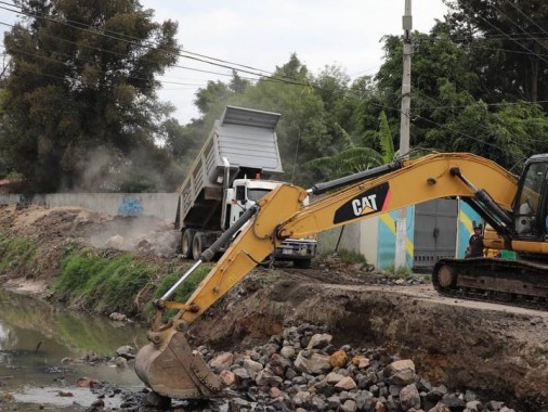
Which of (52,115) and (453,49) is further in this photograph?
(52,115)

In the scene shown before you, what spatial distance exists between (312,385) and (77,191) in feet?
106

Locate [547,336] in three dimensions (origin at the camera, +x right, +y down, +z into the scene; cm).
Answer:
(359, 172, 1059)

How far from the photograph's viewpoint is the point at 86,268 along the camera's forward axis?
918 inches

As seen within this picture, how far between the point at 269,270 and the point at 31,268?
1292 cm

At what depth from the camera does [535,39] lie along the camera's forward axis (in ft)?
104

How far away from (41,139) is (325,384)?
105 ft

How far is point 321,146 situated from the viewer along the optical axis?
134 feet

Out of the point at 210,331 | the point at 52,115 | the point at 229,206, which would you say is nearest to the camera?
the point at 210,331

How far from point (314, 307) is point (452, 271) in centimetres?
249

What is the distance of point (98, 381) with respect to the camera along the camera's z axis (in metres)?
12.8

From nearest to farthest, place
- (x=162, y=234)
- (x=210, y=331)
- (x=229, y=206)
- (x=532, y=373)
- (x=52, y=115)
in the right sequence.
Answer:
(x=532, y=373) → (x=210, y=331) → (x=229, y=206) → (x=162, y=234) → (x=52, y=115)

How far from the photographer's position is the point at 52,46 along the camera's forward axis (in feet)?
133

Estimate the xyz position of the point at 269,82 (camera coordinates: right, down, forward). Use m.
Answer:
(-0.30, -7.21, 46.78)

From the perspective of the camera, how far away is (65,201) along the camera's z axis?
1617 inches

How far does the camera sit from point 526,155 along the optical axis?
90.7 feet

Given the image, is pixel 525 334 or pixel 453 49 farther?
pixel 453 49

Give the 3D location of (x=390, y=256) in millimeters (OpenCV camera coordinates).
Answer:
(3119, 1355, 21465)

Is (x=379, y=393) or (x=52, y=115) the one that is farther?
(x=52, y=115)

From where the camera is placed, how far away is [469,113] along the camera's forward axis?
27.2m

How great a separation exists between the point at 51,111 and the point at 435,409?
32.8m

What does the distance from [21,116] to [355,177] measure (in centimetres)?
3334

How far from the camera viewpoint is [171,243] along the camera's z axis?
83.1ft
